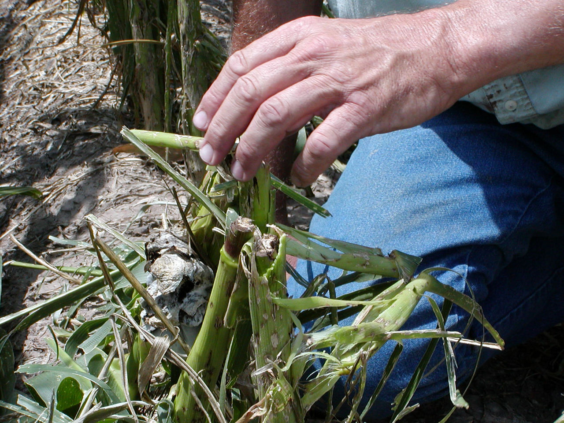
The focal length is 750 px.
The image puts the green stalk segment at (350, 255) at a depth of 53.3 centimeters.
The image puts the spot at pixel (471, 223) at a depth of 71.4 centimeters.
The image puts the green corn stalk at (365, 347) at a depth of 50.3 centimeters.
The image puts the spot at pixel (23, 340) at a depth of 75.7 centimeters.
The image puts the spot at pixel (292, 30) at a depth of 55.8 centimeters.
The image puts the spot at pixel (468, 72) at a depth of 55.2 centimeters.
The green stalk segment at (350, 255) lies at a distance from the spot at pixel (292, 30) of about 17.2 centimeters.
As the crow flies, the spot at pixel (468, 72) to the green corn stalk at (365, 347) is 21.5 centimeters.
